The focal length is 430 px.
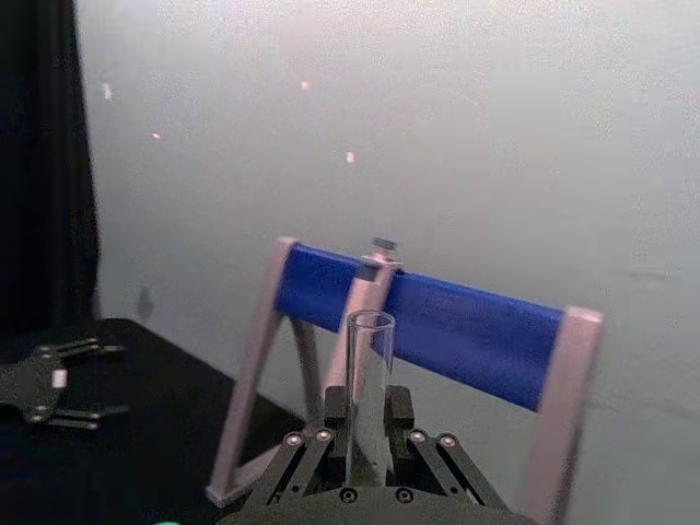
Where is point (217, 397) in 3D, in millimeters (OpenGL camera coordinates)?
(-193, -200, -637)

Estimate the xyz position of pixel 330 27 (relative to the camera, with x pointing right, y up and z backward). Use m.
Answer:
(-0.019, 0.275, -0.500)

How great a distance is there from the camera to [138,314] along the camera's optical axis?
879 millimetres

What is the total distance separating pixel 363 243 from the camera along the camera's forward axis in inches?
20.11

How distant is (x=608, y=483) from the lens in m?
0.374

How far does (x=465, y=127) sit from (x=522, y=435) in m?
0.308

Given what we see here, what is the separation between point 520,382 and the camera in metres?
0.288

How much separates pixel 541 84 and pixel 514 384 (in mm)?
256

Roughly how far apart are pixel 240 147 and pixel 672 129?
0.507m

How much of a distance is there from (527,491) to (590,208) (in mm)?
229

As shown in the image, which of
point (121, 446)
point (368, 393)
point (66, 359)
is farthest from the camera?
point (121, 446)

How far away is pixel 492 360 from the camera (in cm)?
30.1

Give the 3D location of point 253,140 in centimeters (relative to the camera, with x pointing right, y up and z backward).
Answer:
(-13.3, 17.3, -60.7)

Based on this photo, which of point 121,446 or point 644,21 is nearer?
point 644,21

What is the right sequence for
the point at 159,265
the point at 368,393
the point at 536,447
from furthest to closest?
the point at 159,265 → the point at 536,447 → the point at 368,393

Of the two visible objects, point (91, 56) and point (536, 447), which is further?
point (91, 56)

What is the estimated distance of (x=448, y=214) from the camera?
0.439 m

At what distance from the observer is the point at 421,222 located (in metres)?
0.459

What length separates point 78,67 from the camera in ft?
2.909

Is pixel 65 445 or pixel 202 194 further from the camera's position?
pixel 202 194

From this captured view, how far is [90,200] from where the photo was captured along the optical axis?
0.925 metres

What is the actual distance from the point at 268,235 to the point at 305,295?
8.88 inches

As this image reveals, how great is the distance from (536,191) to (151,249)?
69.5 cm
